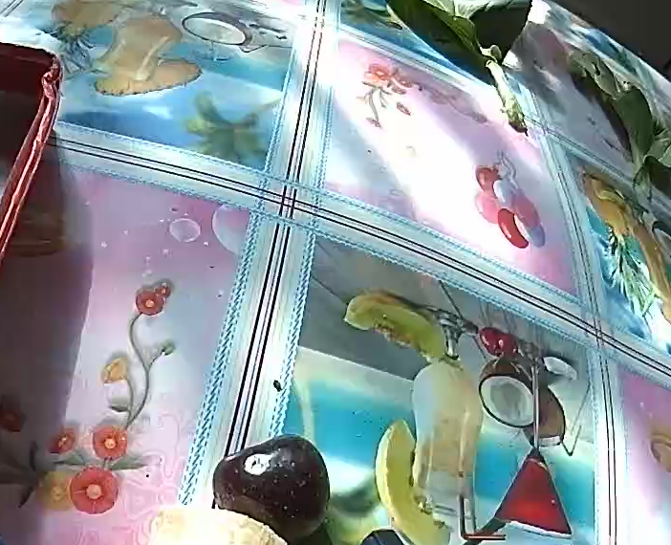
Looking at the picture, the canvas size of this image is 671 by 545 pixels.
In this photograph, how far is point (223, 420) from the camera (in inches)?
5.84

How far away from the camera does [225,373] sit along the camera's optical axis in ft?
0.514

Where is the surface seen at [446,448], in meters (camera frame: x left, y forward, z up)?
(-0.035, 0.172, -0.051)

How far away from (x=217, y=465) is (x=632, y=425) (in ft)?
0.581

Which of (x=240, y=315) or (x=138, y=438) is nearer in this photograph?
(x=138, y=438)

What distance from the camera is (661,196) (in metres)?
0.363

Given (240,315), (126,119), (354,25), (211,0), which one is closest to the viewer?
(240,315)

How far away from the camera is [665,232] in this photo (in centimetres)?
33.3

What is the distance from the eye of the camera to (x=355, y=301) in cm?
19.0

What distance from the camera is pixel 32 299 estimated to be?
0.481 feet

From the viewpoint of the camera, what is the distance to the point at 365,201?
22.1 centimetres

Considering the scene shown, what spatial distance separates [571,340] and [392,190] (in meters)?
0.092

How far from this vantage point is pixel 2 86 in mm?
167

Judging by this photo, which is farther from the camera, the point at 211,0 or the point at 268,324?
the point at 211,0

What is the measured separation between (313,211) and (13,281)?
0.103m

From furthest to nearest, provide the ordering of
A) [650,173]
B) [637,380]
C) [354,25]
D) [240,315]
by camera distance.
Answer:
[650,173] → [354,25] → [637,380] → [240,315]

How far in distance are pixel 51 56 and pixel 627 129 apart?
36.9 centimetres

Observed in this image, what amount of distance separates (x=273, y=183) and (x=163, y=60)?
0.079 m

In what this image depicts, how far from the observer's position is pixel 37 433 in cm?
12.6

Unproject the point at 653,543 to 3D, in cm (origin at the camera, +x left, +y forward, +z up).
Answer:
(-13.1, 18.9, -9.4)

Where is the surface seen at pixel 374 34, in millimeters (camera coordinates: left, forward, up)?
(-28, 314, 133)

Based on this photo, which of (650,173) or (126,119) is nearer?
(126,119)
